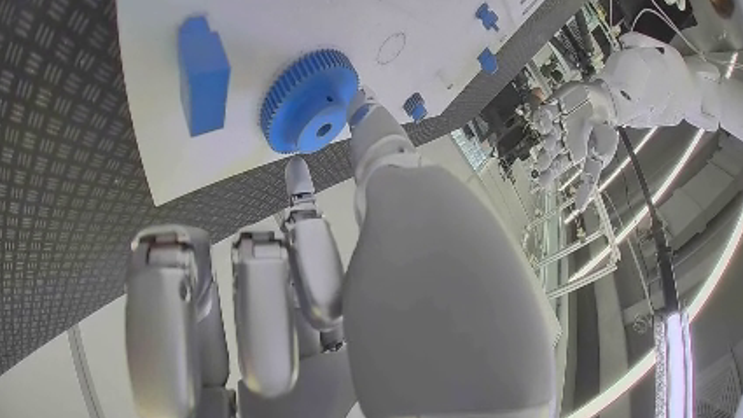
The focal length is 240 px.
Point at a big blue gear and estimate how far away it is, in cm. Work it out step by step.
Location: (305, 109)
Edge pixels: (270, 143), (350, 63)
Size in the image = √((350 - 270)² + (143 - 63)²) = 113 px
Real size ≈ 5.3 cm
Depth = focal length × real size / size in the image = 240 × 5.3 / 113 = 11.3 cm
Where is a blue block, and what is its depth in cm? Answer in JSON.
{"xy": [205, 69], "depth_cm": 5.0}
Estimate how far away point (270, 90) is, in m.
0.10
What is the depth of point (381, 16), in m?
0.11
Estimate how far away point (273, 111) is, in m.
0.10
